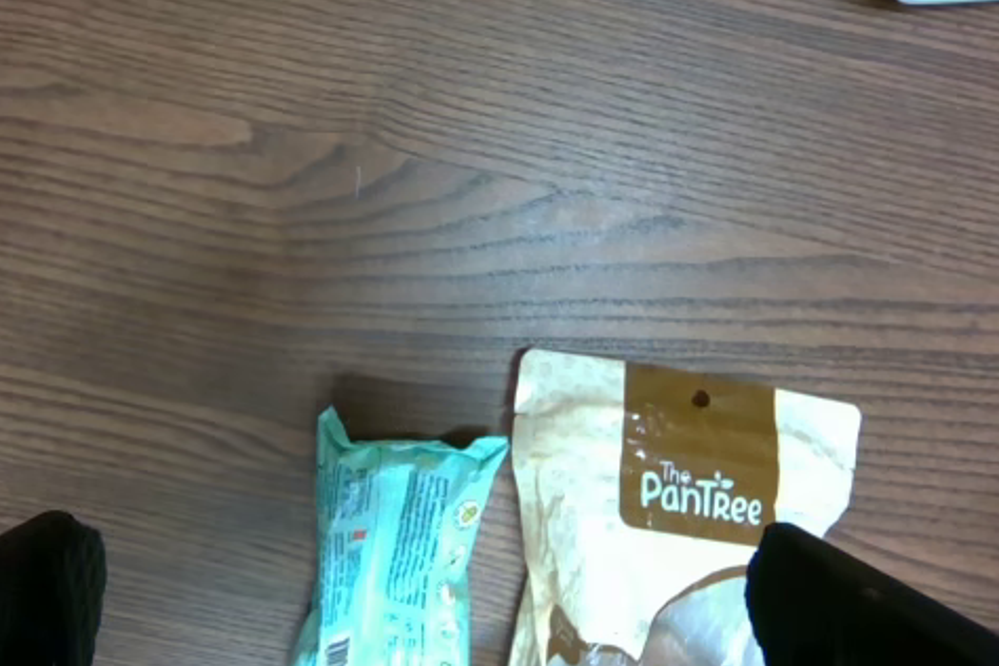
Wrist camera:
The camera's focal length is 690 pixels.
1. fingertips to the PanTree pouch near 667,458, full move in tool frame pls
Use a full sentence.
The hand-frame displacement from the fingertips to the PanTree pouch near 667,458 is 3.9 inches to the right, 4.0 inches down and 5.9 inches forward.
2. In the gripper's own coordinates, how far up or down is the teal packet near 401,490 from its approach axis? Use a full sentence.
The TCP, moving up or down in the gripper's frame to center on the teal packet near 401,490, needs to go 4.2 inches down.
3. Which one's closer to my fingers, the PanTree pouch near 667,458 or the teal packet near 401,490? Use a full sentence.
Of the PanTree pouch near 667,458 and the teal packet near 401,490, the fingers are closer to the teal packet.
